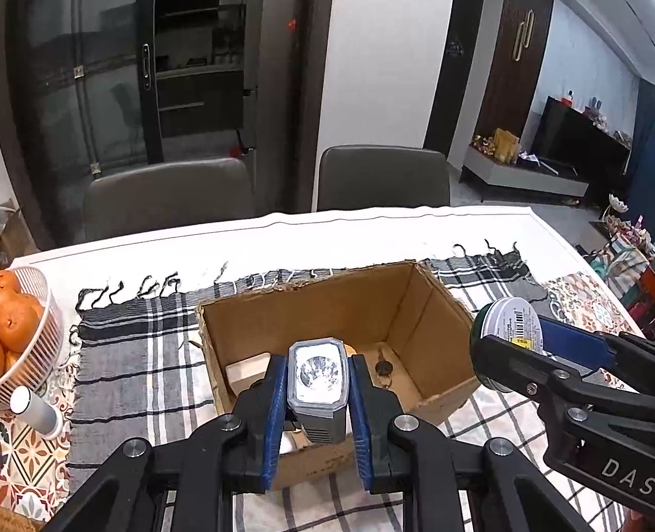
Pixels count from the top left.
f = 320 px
### Of the open cardboard box at (428, 315) and the surface at (459, 228), which one is farther from the camera?
the surface at (459, 228)

### How much distance separates the camera from the pale block at (246, 372)? Round it.
31 centimetres

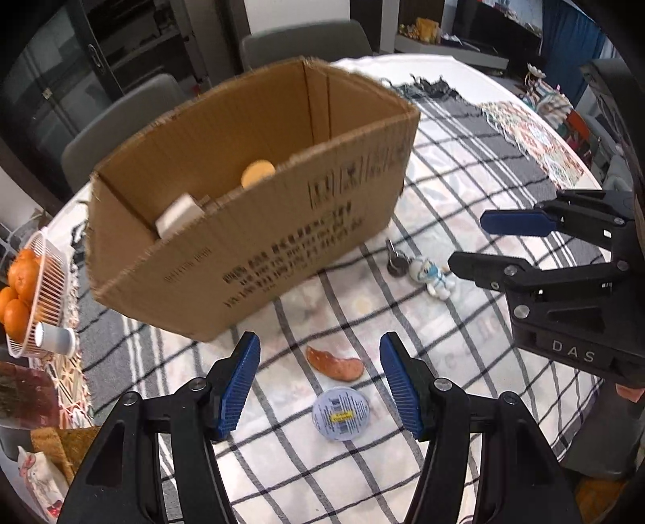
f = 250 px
### Of the white block at (177, 214) and the surface at (512, 180), which one is farther from the camera?
the surface at (512, 180)

### How much distance separates the camera from the surface at (416, 117)? Round it.
13 centimetres

